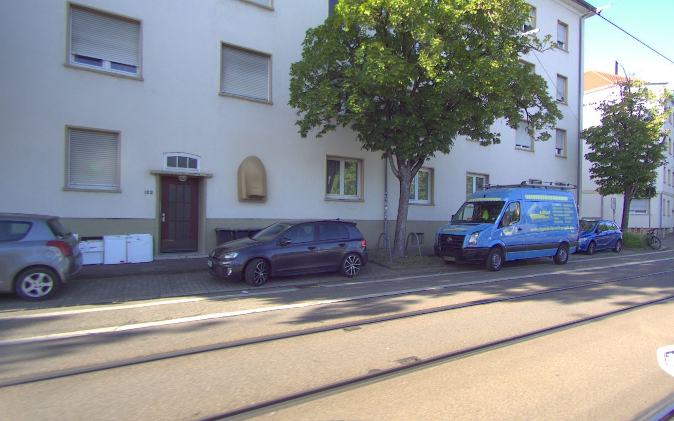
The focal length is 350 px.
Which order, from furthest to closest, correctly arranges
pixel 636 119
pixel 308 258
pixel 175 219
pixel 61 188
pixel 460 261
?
pixel 636 119, pixel 460 261, pixel 175 219, pixel 61 188, pixel 308 258

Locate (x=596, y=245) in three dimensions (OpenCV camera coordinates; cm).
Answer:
(1211, 148, 1632)

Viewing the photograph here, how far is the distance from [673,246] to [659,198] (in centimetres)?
2204

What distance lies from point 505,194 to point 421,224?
16.3 ft

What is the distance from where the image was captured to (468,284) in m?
7.87

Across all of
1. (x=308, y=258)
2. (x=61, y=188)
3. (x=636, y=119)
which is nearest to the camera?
(x=308, y=258)

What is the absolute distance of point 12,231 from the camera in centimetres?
614

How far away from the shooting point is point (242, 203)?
11.6 metres

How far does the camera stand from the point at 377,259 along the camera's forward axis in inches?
435

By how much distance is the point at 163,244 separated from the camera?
35.6ft

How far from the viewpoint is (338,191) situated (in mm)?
13699

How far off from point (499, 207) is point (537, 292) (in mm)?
4221

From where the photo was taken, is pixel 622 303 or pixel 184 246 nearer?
pixel 622 303

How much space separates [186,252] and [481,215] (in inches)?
392

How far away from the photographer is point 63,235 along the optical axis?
22.3 feet

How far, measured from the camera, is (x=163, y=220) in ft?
35.6

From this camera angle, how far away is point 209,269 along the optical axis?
791 cm

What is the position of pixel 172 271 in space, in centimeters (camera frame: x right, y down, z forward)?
(-430, 145, 893)

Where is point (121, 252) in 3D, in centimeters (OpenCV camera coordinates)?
(-604, 104, 956)

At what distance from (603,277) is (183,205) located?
11965 mm

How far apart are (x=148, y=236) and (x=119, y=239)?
73 cm

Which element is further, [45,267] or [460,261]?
[460,261]

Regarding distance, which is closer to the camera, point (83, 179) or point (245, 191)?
point (83, 179)
